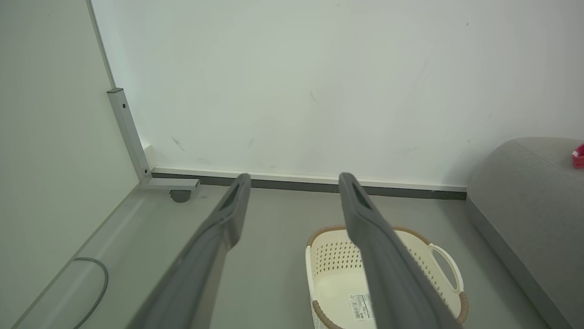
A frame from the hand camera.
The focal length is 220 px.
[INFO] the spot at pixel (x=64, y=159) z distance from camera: 17 in
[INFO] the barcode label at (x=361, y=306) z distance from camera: 20 in
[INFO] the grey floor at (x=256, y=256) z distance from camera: 23 in
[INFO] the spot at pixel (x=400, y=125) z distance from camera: 28 in
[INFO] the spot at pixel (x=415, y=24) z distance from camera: 22 in
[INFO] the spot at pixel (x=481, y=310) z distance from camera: 20 in
